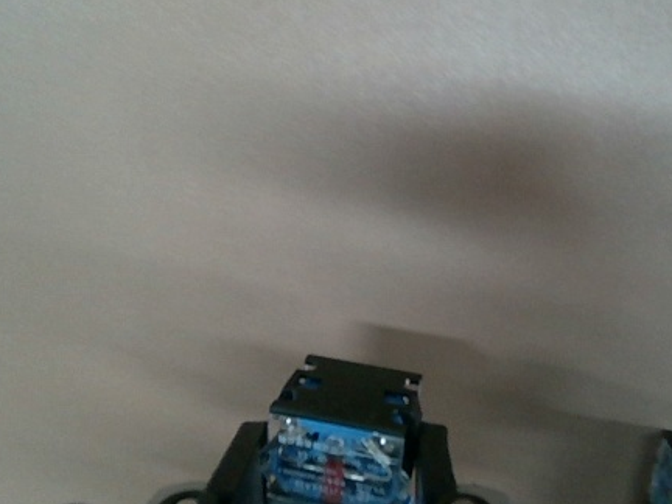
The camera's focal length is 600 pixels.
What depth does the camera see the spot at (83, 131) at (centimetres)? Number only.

22.0

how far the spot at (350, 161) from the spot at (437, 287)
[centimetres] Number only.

5.0

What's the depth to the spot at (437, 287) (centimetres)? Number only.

19.6

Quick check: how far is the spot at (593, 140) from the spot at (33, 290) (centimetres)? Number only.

21.1

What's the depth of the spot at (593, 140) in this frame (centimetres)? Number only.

17.2

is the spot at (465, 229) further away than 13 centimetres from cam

Yes.

